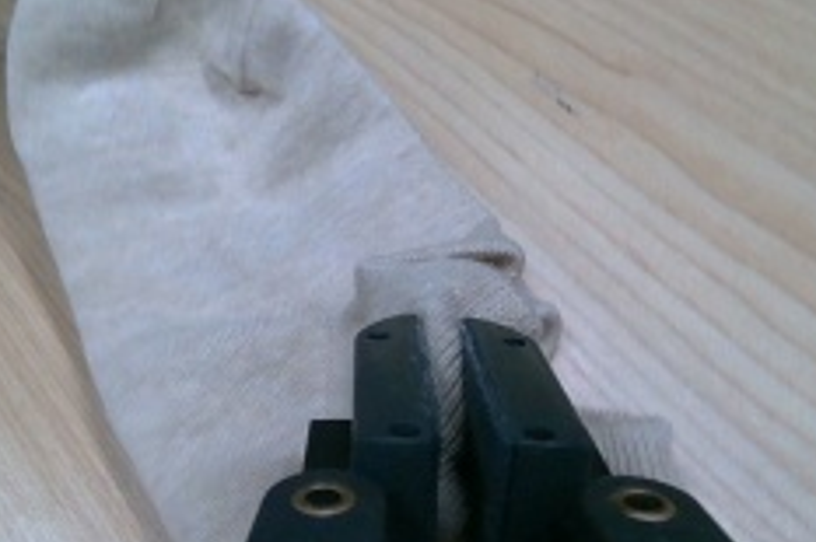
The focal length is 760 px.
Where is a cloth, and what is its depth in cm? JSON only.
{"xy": [260, 222], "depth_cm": 16.8}
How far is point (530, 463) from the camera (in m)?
0.076
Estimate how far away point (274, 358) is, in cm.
14.2
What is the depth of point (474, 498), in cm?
8.9
